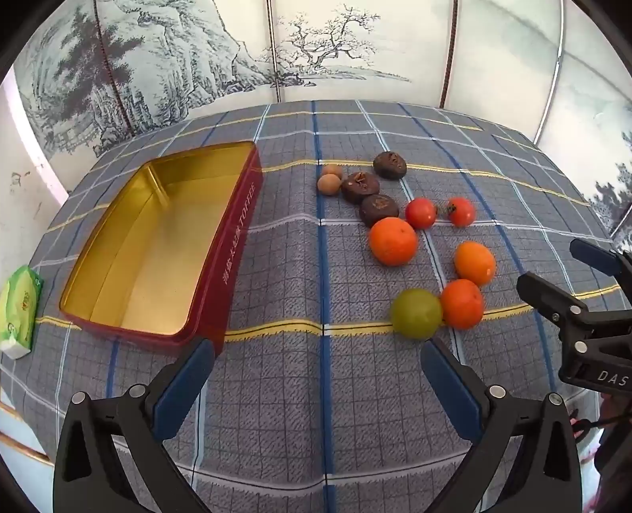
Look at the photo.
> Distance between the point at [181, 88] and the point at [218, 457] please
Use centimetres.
80.5 centimetres
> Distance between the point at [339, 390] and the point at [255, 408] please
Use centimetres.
5.7 centimetres
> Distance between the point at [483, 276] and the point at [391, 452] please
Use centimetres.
15.4 centimetres
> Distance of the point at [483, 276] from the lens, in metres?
0.171 metres
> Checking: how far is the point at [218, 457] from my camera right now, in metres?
0.109 metres
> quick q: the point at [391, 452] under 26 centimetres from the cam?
yep
